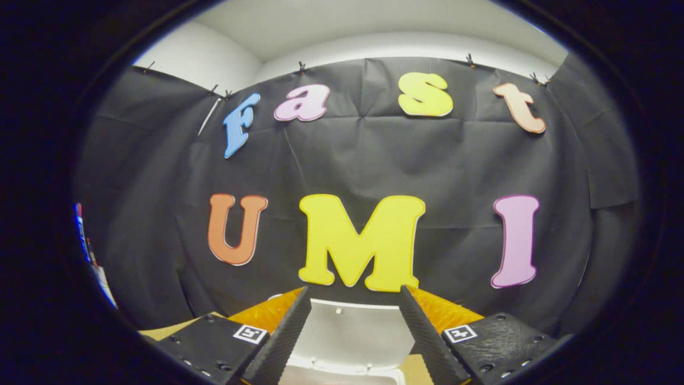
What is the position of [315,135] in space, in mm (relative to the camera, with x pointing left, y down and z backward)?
(89, -215, -599)

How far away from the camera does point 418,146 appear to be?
1.652ft

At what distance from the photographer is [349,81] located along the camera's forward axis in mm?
632

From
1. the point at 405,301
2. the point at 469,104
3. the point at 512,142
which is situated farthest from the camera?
the point at 469,104

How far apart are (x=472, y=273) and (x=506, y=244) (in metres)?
0.13

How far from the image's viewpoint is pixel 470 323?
0.05 metres

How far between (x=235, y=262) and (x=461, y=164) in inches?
33.14

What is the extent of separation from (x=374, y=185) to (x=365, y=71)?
55.4 centimetres

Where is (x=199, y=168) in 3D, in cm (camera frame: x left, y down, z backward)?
(72.0, -15.2, -73.7)

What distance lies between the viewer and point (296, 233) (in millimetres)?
545

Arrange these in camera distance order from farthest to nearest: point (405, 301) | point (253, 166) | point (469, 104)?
point (253, 166) → point (469, 104) → point (405, 301)

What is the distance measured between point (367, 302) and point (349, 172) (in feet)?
1.41

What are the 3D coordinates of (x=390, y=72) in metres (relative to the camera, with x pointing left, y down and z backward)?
(-0.176, -0.553, -0.592)

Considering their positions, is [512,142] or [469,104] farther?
[469,104]

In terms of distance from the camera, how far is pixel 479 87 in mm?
455

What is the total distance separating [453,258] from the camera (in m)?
0.40

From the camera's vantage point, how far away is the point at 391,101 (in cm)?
56.0

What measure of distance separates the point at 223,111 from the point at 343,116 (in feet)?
2.57

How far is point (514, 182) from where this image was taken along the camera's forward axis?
0.37m

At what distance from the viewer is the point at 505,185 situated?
1.254ft

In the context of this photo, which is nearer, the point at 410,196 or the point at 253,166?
the point at 410,196

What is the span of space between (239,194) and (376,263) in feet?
1.83
